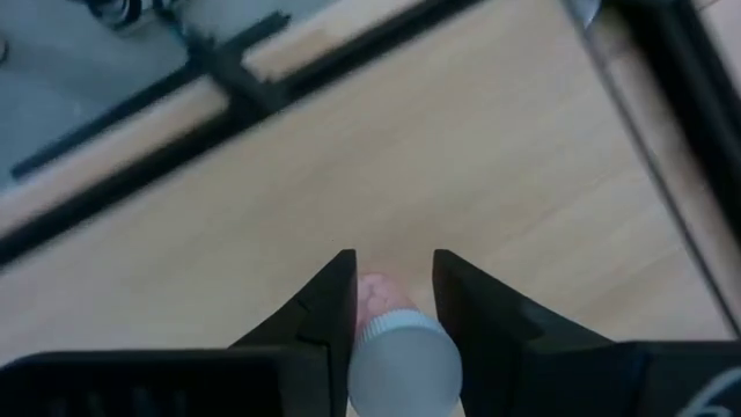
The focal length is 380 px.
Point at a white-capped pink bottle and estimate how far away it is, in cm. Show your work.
Pixel: (388, 336)
Endpoints: (353, 345), (455, 345)
Span in the image = 455 - 353 = 102 px
Actual span ≈ 2.1 cm
Depth = focal length · actual span / span in the image = 380 · 2.1 / 102 = 7.8 cm
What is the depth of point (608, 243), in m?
0.159
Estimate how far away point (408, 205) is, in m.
0.155
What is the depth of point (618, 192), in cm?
15.8
